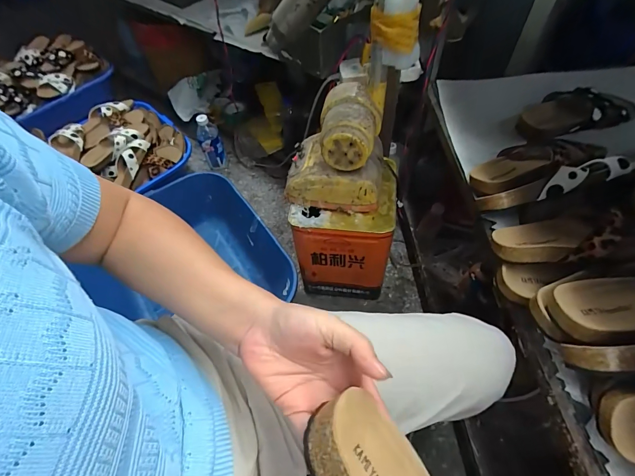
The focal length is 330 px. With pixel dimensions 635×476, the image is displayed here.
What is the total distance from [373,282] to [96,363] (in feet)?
2.58

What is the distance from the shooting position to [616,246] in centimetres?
40.6

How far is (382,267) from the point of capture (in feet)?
2.78

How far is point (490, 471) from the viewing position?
684 millimetres

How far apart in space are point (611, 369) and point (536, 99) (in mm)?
670

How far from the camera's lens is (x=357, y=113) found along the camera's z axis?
63.9 cm

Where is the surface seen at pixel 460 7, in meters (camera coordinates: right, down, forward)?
(0.384, -0.618, 0.886)

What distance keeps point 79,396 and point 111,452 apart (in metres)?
0.04

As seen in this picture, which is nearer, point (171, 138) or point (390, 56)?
point (390, 56)

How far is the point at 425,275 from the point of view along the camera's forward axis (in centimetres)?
94.9

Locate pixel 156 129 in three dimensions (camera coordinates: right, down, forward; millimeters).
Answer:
(-642, -436, 1327)

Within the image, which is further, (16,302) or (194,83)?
(194,83)

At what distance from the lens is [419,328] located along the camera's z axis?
1.393ft

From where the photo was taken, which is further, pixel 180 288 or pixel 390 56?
pixel 390 56

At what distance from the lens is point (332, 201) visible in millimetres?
745

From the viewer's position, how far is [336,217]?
2.493 ft

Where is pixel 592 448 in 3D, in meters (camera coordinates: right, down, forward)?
(0.308, 0.237, 0.371)

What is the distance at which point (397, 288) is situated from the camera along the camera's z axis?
3.384 feet

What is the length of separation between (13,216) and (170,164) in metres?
1.08

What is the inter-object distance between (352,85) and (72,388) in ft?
2.14

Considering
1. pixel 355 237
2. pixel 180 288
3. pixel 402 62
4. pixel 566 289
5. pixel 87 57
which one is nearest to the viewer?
pixel 180 288

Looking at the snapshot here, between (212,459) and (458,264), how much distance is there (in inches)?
33.06

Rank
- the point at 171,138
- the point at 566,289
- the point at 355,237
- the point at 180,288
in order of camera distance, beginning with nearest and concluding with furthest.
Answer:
1. the point at 180,288
2. the point at 566,289
3. the point at 355,237
4. the point at 171,138
